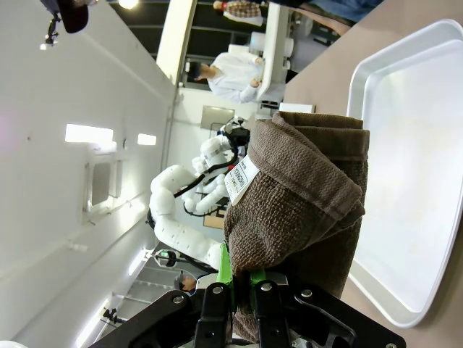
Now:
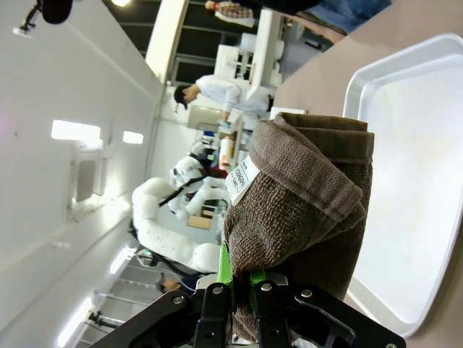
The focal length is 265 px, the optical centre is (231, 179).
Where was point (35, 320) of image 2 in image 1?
[51, 322]
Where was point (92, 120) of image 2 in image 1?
[105, 123]
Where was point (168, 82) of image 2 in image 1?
[180, 83]
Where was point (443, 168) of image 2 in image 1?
[446, 155]
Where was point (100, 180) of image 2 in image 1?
[116, 183]
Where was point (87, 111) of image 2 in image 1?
[100, 114]
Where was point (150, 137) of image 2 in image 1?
[164, 138]
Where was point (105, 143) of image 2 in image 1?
[119, 146]
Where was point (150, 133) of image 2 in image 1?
[164, 134]
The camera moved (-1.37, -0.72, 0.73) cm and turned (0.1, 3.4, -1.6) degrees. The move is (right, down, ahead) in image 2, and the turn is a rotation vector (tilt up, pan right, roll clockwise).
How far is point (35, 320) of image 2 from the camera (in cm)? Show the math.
Same point in image 1: (51, 322)
Lens distortion: too large to triangulate
Depth ≈ 179.4 cm
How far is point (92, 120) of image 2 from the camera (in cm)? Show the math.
Same point in image 1: (105, 123)
Lens distortion: too large to triangulate
Depth ≈ 287.5 cm
